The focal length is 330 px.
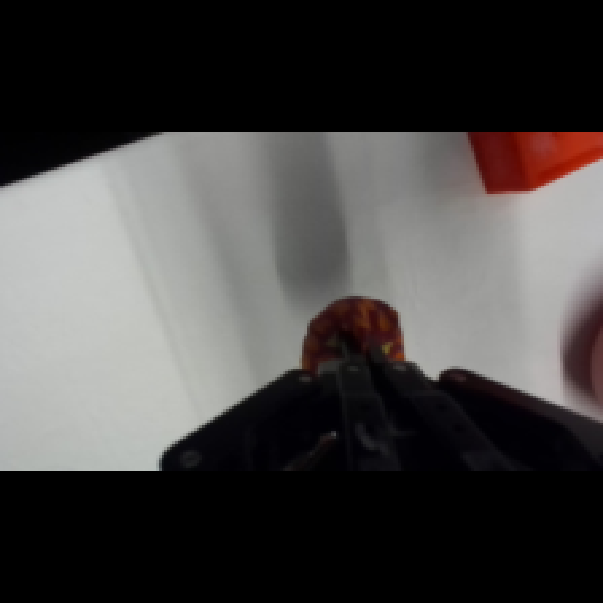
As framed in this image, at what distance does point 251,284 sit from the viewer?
0.279m

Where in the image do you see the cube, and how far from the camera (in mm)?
(537, 157), 203 mm

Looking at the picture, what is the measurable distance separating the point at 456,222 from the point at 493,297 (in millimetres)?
74

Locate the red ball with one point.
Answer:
[353,329]

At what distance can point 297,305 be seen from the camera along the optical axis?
283 mm

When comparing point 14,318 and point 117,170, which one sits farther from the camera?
point 14,318

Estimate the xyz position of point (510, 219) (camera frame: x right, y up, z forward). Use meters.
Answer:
(0.167, 0.070, 0.263)

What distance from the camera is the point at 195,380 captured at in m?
0.304

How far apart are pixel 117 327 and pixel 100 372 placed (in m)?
0.050

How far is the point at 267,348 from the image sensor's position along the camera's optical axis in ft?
0.966

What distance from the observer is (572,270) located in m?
0.273

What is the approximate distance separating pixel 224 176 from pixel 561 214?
270 millimetres

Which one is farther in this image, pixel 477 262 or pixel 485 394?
pixel 477 262

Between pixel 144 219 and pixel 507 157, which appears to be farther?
pixel 144 219

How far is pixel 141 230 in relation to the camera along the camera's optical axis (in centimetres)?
26.9

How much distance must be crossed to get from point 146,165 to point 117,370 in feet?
0.602

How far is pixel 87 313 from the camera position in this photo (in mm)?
288

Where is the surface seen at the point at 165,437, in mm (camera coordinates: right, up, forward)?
(-135, -130, 320)

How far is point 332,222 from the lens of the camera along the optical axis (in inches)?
10.43
